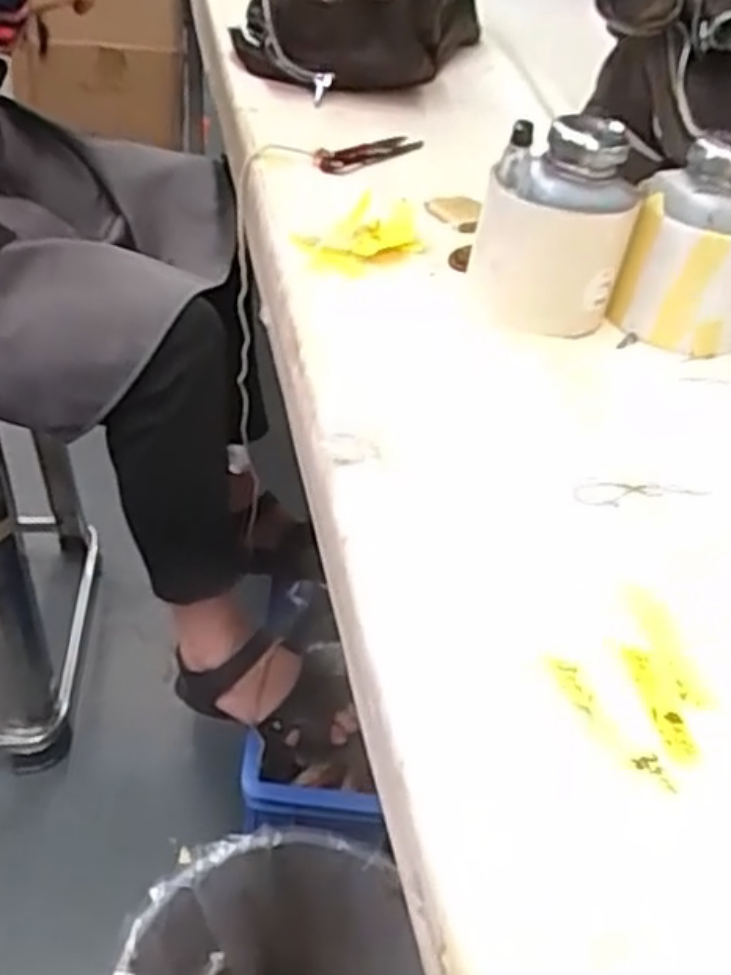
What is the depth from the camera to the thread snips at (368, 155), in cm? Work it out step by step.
Edges: (312, 163), (423, 145)
Physical size across the line of sight ≈ 8.0 cm
Size in pixels = √((423 − 312)² + (163 − 145)²) = 112 px
Focal length ≈ 960 px
Depth = focal length × physical size ÷ size in pixels = 960 × 8.0 ÷ 112 = 68.6 cm
